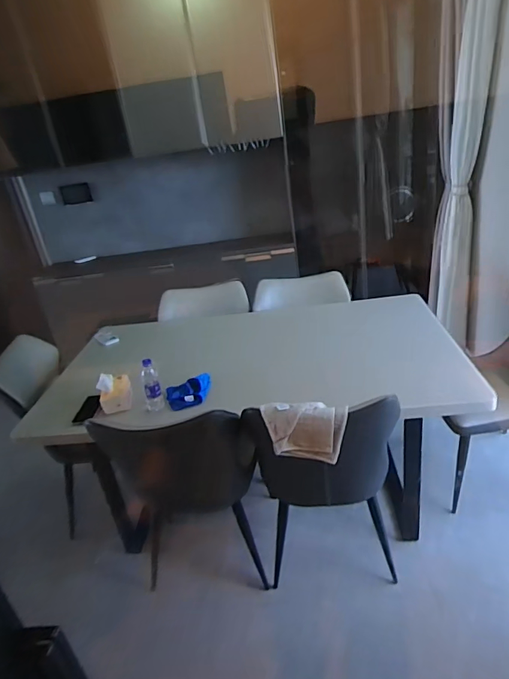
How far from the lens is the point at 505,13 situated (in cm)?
190.7

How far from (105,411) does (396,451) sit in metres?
1.026

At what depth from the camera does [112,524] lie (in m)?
1.783

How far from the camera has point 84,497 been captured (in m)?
1.793

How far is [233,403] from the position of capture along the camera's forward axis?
7.315ft

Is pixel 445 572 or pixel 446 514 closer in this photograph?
pixel 445 572

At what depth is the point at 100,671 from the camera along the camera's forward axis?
1.597 metres

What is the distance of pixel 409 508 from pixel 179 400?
94.5cm

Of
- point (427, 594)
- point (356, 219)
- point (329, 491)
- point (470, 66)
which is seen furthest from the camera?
point (356, 219)

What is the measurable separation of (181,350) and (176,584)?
3.208 ft

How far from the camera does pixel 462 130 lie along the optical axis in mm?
2220

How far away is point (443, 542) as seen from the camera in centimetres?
171.3

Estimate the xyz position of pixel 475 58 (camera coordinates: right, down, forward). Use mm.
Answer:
(1023, -1299, 2056)

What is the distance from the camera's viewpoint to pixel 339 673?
1415 millimetres

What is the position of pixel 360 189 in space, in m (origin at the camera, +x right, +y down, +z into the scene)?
(0.574, -0.815, 2.418)

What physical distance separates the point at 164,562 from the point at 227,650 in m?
0.380

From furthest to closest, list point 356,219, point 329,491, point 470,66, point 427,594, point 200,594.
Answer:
point 356,219 > point 470,66 > point 200,594 > point 427,594 > point 329,491

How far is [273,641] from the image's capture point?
1.566 m

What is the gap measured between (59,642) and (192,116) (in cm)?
235.8

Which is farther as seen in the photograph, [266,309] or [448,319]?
[448,319]

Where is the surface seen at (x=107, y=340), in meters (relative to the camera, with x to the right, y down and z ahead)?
(-0.676, 0.004, 2.047)

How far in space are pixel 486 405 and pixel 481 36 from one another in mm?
1733

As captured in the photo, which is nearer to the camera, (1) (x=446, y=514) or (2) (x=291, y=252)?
(1) (x=446, y=514)
